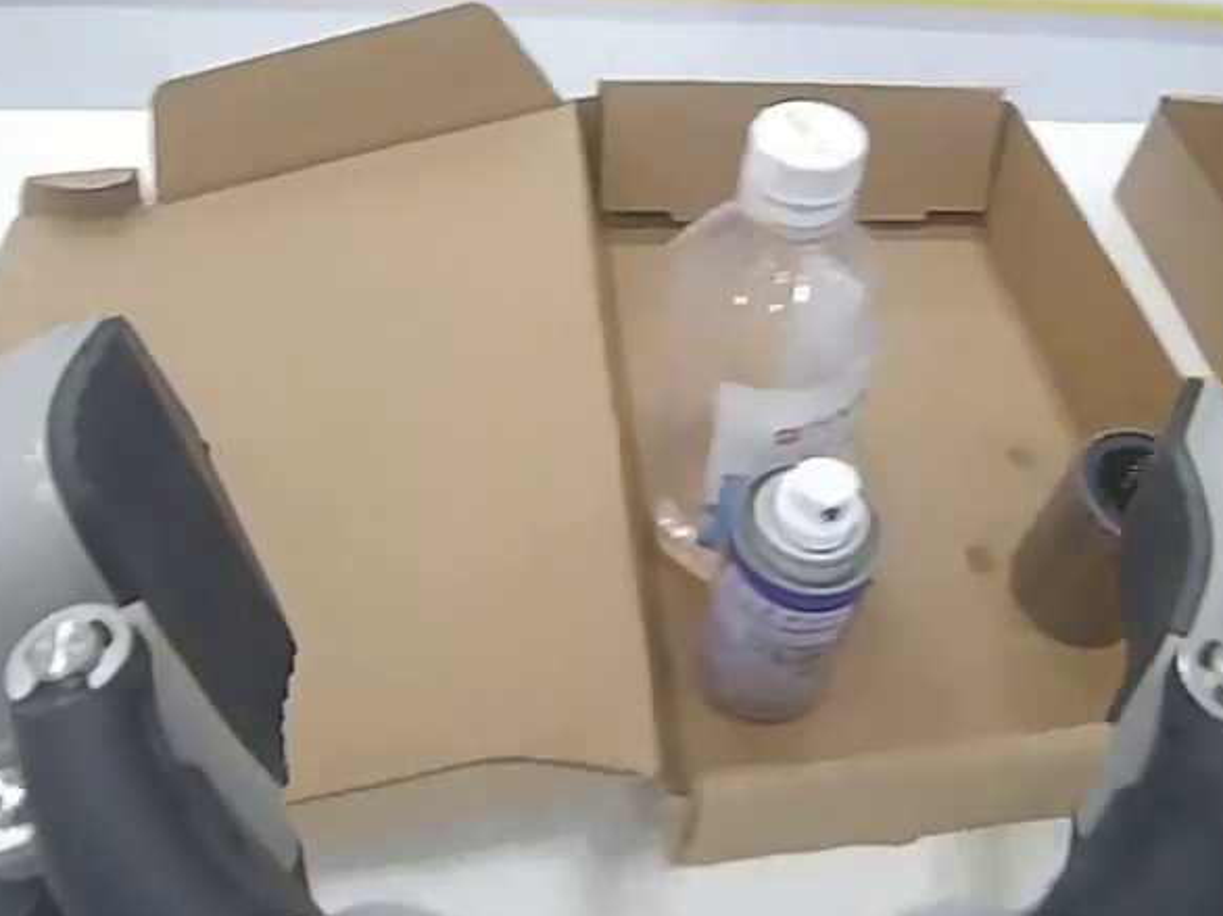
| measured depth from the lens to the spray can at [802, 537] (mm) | 268 |
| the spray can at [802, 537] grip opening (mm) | 40 |
